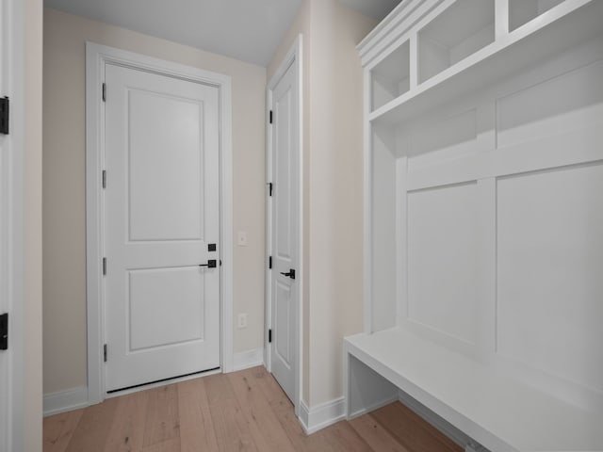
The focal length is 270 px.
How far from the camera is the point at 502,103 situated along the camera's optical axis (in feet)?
4.11

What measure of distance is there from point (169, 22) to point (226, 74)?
492mm

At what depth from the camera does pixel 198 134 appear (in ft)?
6.93

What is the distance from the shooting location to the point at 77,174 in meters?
1.76

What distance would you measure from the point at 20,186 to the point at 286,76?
166 centimetres

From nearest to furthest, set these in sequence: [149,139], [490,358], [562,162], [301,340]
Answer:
[562,162]
[490,358]
[301,340]
[149,139]

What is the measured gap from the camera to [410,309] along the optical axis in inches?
68.0

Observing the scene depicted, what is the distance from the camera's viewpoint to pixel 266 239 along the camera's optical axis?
2285 mm

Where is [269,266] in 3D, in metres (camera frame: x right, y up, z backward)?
(-0.26, -0.33, -2.20)

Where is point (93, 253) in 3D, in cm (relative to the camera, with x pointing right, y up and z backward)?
(-138, -19, -179)

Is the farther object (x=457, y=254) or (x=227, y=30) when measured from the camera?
(x=227, y=30)

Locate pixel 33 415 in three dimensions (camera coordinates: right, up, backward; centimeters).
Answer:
(-83, -59, -83)

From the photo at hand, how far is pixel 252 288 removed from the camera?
7.48 ft

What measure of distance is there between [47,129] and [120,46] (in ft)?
2.45

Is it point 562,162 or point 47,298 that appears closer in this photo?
point 562,162

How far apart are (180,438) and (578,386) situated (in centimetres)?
189

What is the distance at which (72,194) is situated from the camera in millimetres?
1748

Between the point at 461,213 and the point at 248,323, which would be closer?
the point at 461,213

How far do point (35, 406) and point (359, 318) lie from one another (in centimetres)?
149

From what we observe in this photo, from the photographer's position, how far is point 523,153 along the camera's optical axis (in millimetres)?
1165

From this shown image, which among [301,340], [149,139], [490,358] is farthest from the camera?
[149,139]

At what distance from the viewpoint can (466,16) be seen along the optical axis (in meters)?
1.25

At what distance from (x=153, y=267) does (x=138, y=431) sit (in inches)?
39.2
